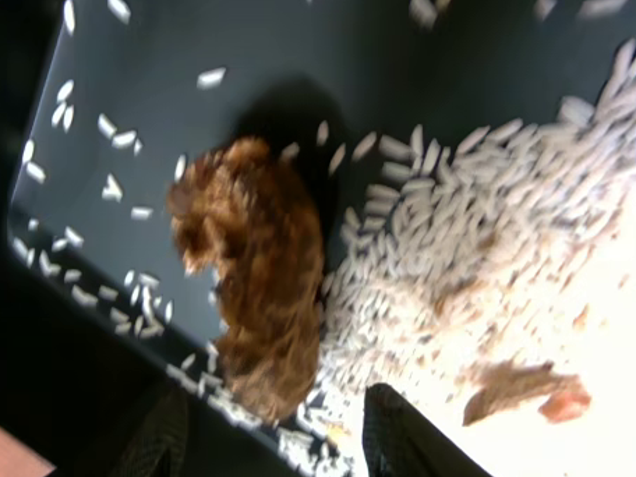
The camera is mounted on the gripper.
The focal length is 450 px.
When the surface at column 327, row 449 and the surface at column 46, row 87 are compared by camera distance, the farther is the surface at column 327, row 449.
The distance from the camera to the surface at column 131, row 218 exceeds that to the surface at column 241, row 240 by 4 centimeters.
Between the surface at column 550, row 328 and the surface at column 246, row 176, the one that comes first in depth is the surface at column 246, row 176.
The scene depth at the surface at column 614, row 328 is 10 centimeters.
Going straight from the surface at column 550, row 328 to the surface at column 246, row 176 covers 8 centimeters.
The distance from the surface at column 131, row 218 to the surface at column 241, row 240 is 5 centimeters.
